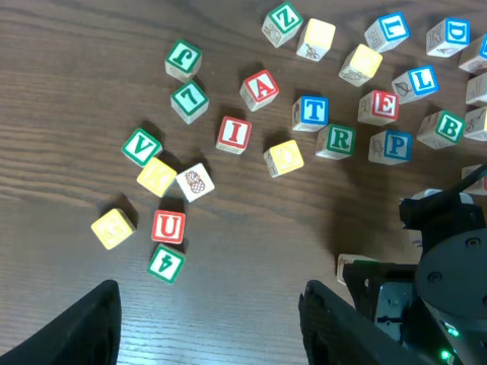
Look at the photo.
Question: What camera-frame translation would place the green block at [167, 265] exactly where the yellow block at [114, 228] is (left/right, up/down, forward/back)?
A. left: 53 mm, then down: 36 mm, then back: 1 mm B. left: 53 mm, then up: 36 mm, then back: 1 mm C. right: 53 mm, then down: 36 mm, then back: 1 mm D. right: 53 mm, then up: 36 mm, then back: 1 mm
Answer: B.

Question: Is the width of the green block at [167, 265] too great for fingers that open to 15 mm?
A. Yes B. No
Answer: A.

